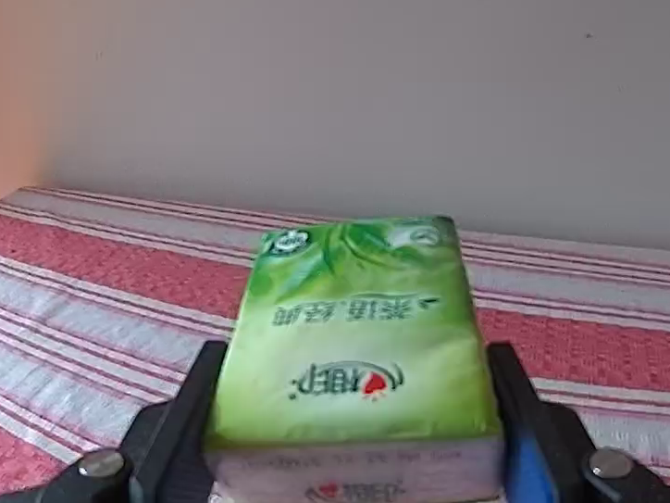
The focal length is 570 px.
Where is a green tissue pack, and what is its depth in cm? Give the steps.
Pixel: (360, 357)
Endpoints: (219, 374), (487, 358)
Apparent size = sqrt((487 - 219)^2 + (374 - 358)^2) = 268 px
True size: about 5.0 cm
Distance = focal length * true size / apparent size = 570 * 5.0 / 268 = 10.6 cm
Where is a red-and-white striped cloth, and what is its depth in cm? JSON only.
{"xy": [2, 320], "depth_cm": 27.2}
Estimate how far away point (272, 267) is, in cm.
12.6
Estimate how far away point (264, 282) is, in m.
0.122
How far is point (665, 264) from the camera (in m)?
0.336
